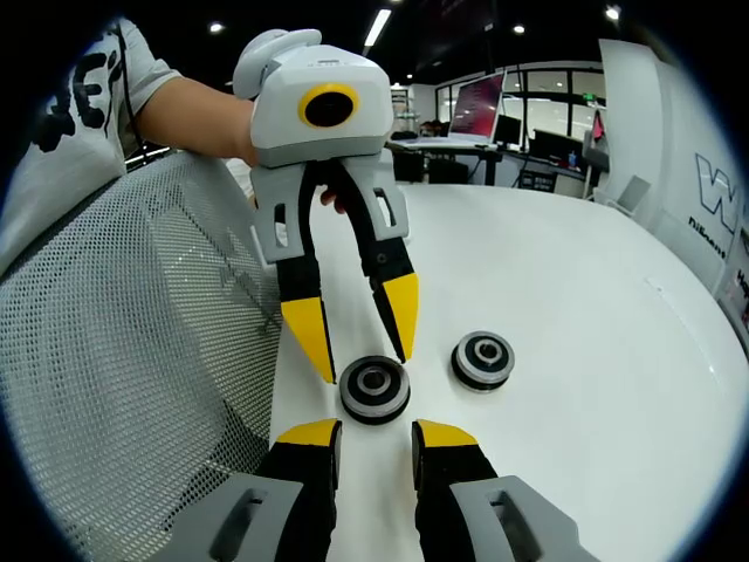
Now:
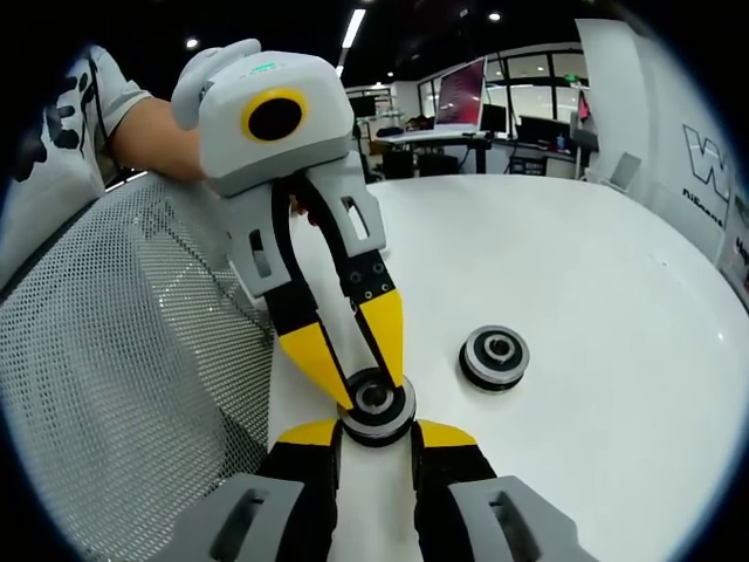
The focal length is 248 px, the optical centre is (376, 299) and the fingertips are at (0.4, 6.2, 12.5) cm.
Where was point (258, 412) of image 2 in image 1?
[255, 397]
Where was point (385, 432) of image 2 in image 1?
[380, 412]
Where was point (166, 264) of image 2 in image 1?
[182, 243]
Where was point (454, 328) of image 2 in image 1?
[450, 328]
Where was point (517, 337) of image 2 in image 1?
[505, 343]
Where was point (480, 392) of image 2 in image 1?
[468, 390]
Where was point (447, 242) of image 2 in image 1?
[450, 250]
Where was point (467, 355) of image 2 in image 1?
[458, 356]
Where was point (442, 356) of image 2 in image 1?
[437, 355]
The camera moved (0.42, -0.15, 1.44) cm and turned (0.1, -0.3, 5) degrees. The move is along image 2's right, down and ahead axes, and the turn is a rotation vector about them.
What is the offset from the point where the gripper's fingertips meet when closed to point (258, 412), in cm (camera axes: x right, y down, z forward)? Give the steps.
Same point in image 1: (255, 397)
Lens distortion: too large to triangulate
Estimated depth ~ 17.6 cm
Right of the camera ~ -10.0 cm
Down from the camera ~ 9.5 cm
From the fingertips = (right, down, depth) - fingertips = (-10.0, 9.5, 17.6) - (0.4, 6.2, 12.5) = (-10.4, 3.3, 5.1) cm
If I closed now, would that point be between the fingertips? no
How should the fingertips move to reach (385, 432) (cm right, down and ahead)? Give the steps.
Same point in image 1: (380, 412)
Lens distortion: too large to triangulate
Estimated depth ~ 10.7 cm
Right of the camera ~ 0.4 cm
Down from the camera ~ 6.4 cm
From the fingertips = (right, down, depth) - fingertips = (0.4, 6.4, 10.7) - (0.4, 6.2, 12.5) = (0.0, 0.2, -1.8) cm
If I closed now, would that point be between the fingertips? yes
